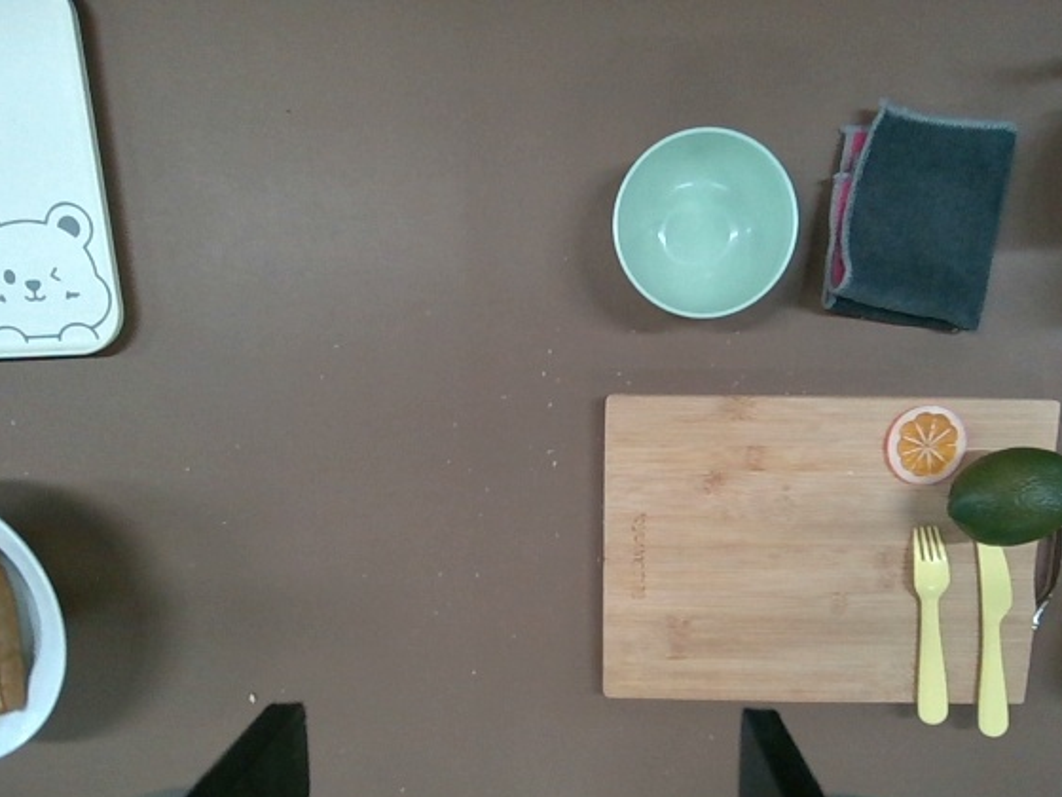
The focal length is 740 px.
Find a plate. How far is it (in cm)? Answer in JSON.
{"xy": [18, 720], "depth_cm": 55.1}
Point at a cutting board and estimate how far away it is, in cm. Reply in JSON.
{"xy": [786, 551], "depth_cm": 55.1}
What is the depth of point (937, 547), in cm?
53.8
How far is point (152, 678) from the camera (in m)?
0.606
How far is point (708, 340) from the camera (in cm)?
54.0
